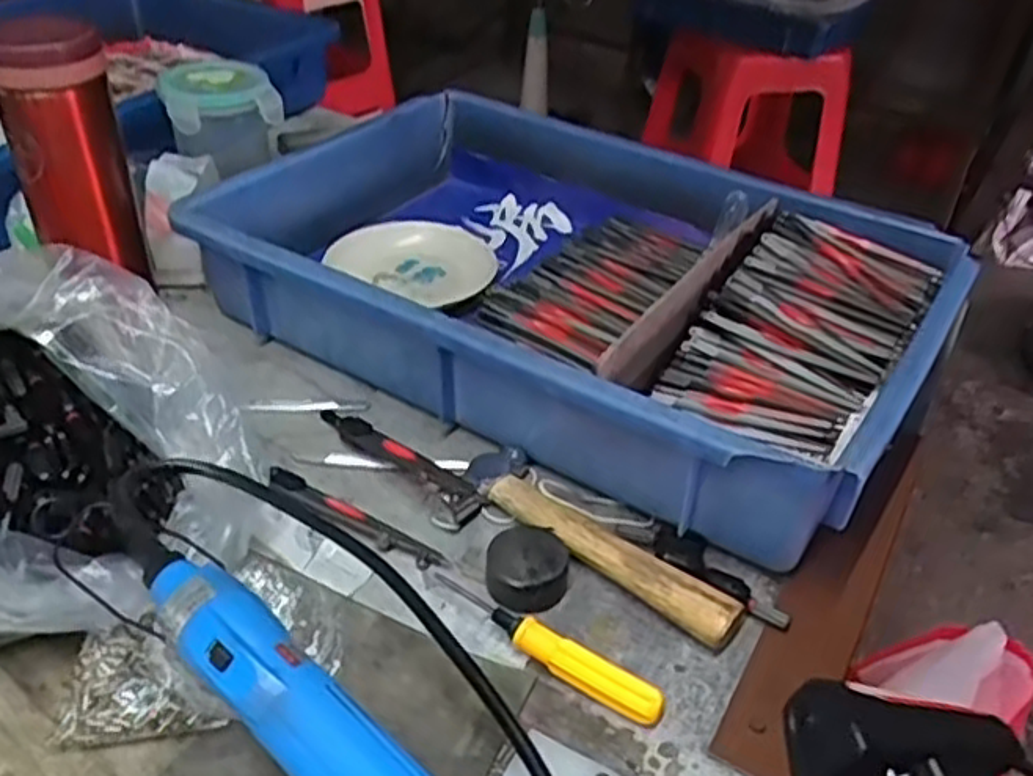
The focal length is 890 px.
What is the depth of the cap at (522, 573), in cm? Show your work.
Edges: (523, 523), (523, 614)
Physical span across the view ~ 4.3 cm
Apparent span = 614 - 523 = 91 px
Depth = focal length * physical span / apparent span = 890 * 4.3 / 91 = 42.1 cm
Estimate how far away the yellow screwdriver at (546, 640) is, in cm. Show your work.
Edges: (428, 573), (665, 707)
Physical span across the view ~ 12.0 cm
Apparent span = sqrt((665 - 428)**2 + (707 - 573)**2) = 272 px
Depth = focal length * physical span / apparent span = 890 * 12.0 / 272 = 39.3 cm
